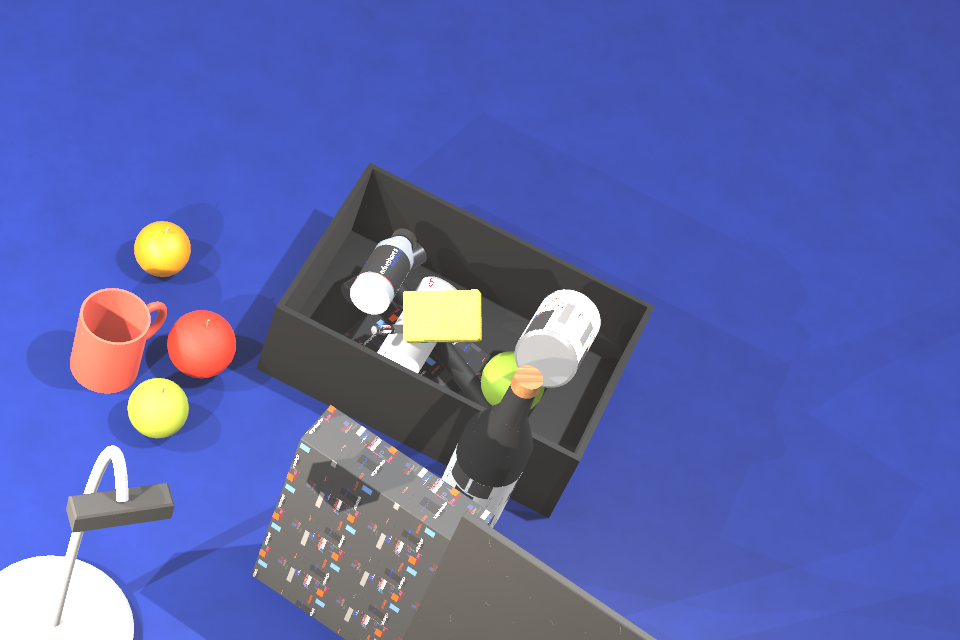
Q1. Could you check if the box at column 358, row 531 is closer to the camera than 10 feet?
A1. yep

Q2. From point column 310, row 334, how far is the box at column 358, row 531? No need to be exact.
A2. 1 foot

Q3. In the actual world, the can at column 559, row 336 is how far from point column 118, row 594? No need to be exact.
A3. 2 feet

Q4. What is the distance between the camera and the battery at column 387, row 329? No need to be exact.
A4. 8 feet

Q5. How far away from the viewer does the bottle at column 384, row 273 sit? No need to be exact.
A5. 8 feet

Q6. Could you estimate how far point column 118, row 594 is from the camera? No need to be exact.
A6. 8 feet

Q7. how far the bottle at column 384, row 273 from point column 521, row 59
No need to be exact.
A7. 2 feet

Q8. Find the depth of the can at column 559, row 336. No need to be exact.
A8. 8 feet

